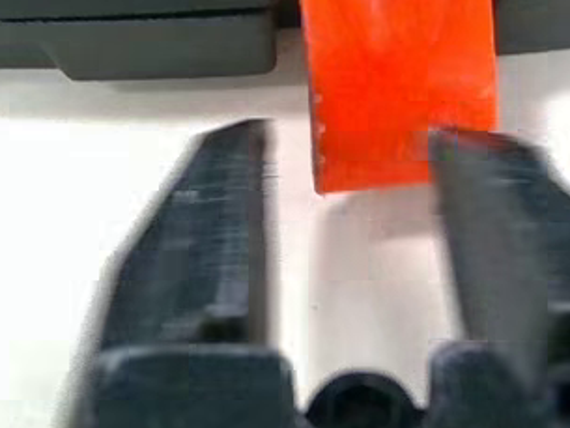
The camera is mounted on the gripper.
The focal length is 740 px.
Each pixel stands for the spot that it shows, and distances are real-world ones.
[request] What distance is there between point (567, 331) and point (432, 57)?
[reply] It's about 0.051 m.
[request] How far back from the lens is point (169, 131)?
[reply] It's roughly 0.138 m from the lens.
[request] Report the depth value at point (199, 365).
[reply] Somewhere near 0.064 m.
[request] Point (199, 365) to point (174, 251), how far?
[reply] Looks like 0.015 m.
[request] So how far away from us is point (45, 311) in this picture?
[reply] Looks like 0.127 m.
